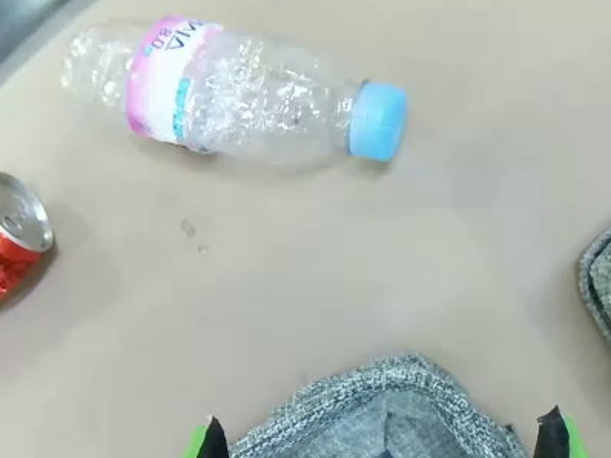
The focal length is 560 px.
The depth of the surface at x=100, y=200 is 0.28 metres.
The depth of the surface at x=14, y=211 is 0.27 metres.
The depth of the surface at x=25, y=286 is 0.29 metres.
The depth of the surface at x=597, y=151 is 0.23 metres.
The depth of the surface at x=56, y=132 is 0.30 metres.
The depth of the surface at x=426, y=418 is 0.21 metres.
